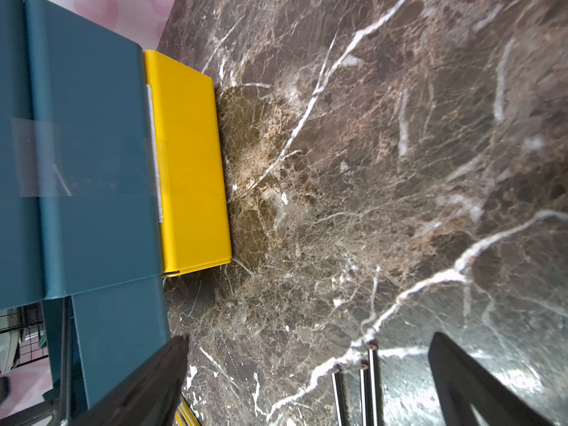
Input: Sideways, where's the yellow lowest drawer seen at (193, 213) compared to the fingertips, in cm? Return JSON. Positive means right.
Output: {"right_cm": -11.1}
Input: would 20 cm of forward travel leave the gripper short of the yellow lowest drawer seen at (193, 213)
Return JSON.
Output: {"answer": false}
